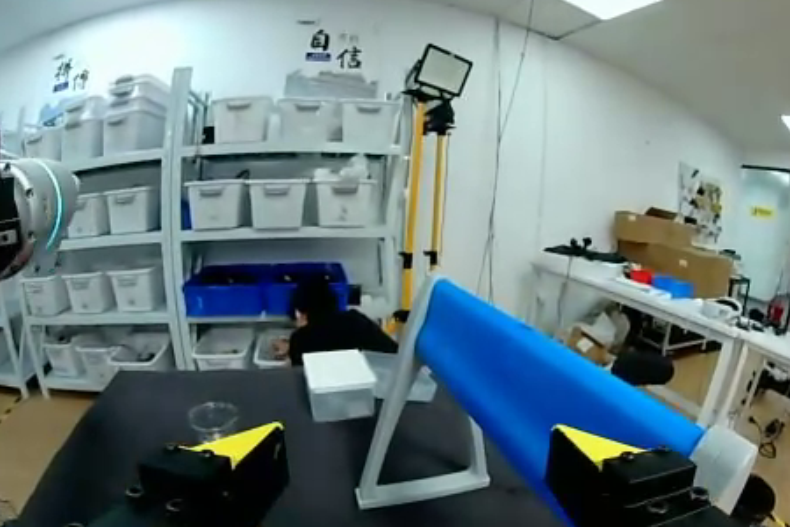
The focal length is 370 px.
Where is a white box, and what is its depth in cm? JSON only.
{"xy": [339, 376], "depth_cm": 56.9}
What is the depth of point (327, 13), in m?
1.86
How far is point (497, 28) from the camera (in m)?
2.23
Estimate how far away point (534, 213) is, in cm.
271.8
